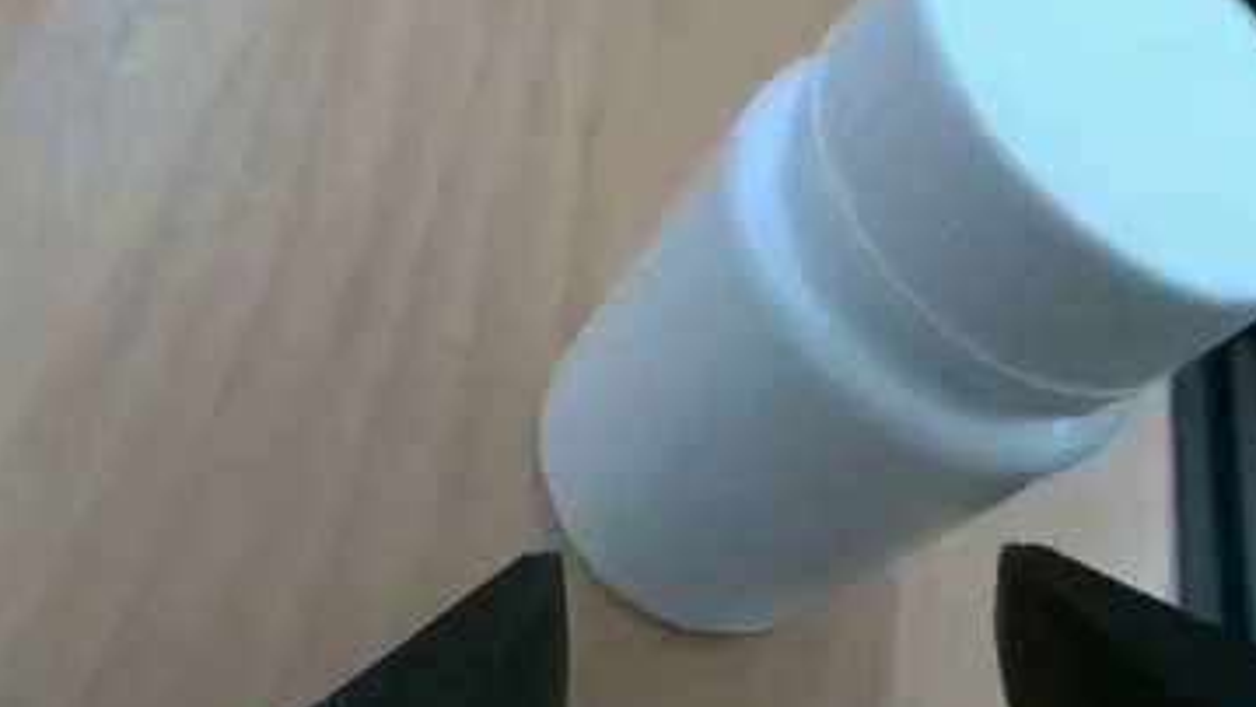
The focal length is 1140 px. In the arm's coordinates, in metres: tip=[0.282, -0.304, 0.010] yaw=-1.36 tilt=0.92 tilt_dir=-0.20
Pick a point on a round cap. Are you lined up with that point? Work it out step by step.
Round cap: pixel (1068, 127)
Spot straight below the gripper: (776, 583)
Offset right in the picture ≈ -0.009 m, ignoring height (the point only appears right of the landing spot because of the viewpoint)
Offset up in the picture ≈ 0.013 m
Picture right, in the arm's axes = (cos(yaw), sin(yaw)) = (cos(-1.36), sin(-1.36)) = (0.209, -0.978)
Picture up, in the arm's axes = (-sin(yaw), cos(yaw)) = (0.978, 0.209)
Move = offset right × picture right + offset up × picture up = -0.009 × (0.209, -0.978) + 0.013 × (0.978, 0.209) = (0.011, 0.012) m
Target = tip + move = (0.282, -0.304) + (0.011, 0.012) = (0.293, -0.292) m
Distance to move = √(0.011² + 0.012²) = 0.016 m
Lined up (within 0.02 m)? 0.016 < 0.02, so yes
